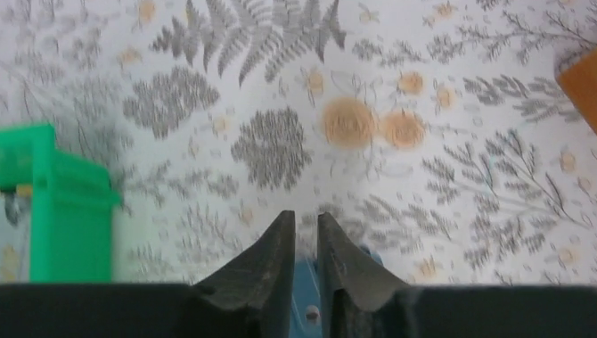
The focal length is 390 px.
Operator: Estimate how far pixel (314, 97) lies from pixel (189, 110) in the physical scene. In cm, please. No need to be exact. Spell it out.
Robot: ten centimetres
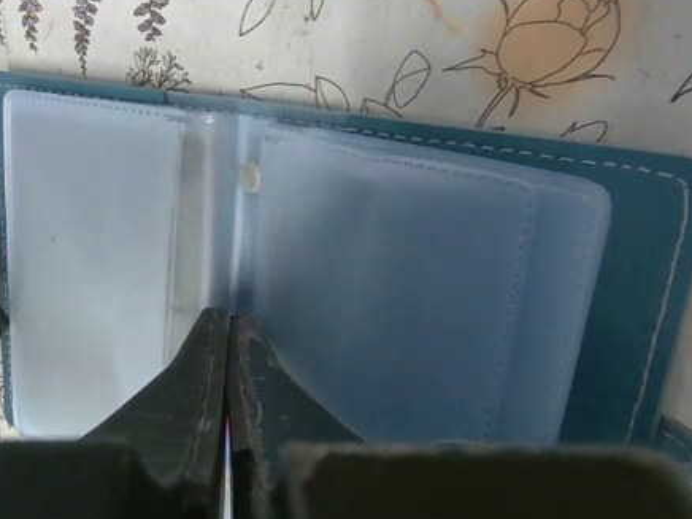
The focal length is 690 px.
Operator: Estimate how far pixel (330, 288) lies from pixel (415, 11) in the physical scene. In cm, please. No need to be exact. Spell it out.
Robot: five centimetres
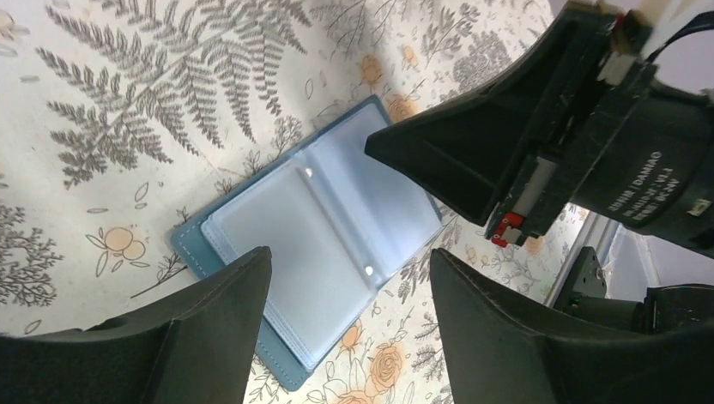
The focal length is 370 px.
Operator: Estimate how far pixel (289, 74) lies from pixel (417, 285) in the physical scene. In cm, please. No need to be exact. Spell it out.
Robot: sixteen centimetres
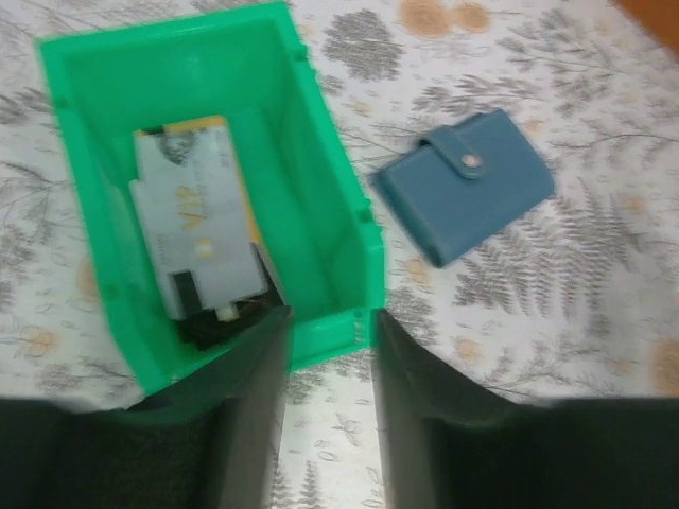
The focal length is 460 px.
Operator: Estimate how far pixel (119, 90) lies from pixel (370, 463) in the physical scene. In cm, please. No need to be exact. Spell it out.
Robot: twenty-five centimetres
